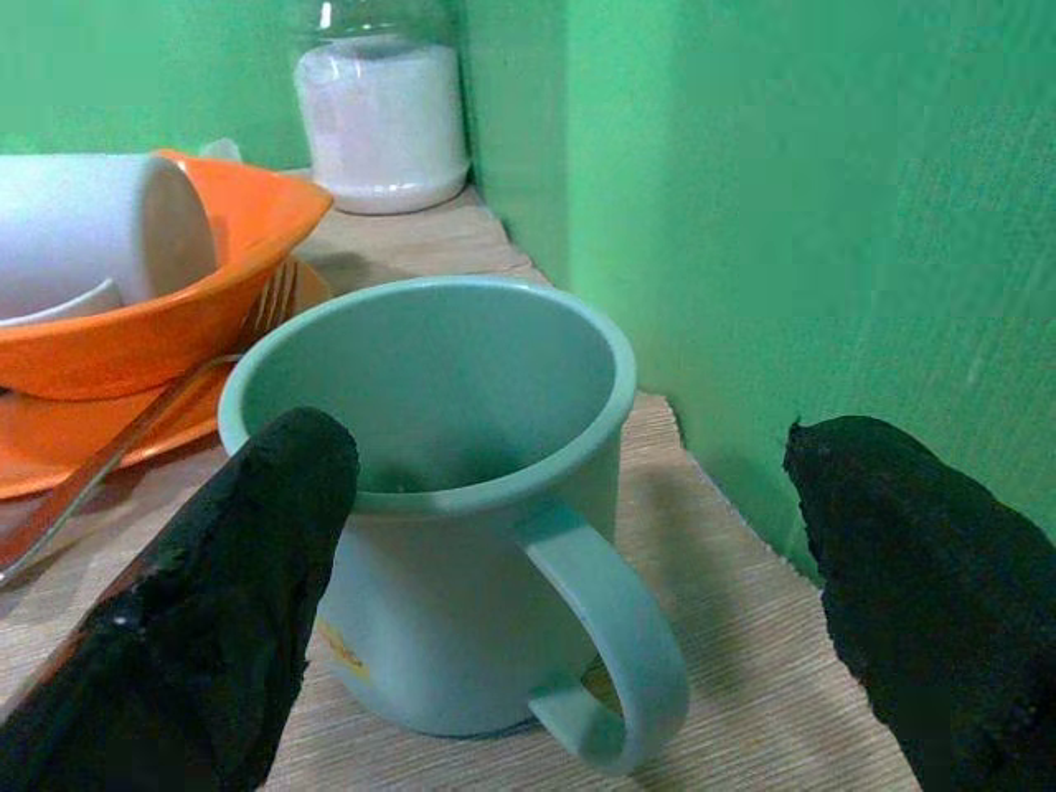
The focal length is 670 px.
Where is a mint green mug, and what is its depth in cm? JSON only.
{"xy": [482, 391], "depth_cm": 18.0}
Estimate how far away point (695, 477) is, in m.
0.209
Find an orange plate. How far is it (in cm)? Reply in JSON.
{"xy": [45, 436], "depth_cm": 24.0}
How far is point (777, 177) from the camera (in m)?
0.144
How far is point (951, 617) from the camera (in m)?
0.066
